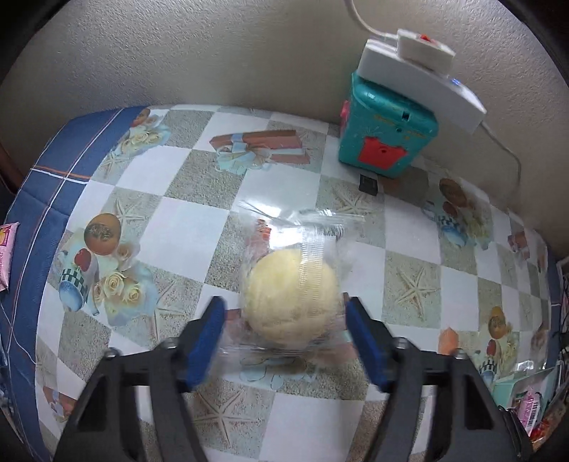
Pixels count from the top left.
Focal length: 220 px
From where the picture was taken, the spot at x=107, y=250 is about 14.6 cm away.
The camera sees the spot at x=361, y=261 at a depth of 16.5 cm.
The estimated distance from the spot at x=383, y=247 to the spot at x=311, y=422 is 15.0 cm.
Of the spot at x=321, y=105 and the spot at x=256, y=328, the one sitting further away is the spot at x=321, y=105.
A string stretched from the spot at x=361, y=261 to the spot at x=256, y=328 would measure 9.8 cm.
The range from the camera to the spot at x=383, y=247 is 17.3 cm.
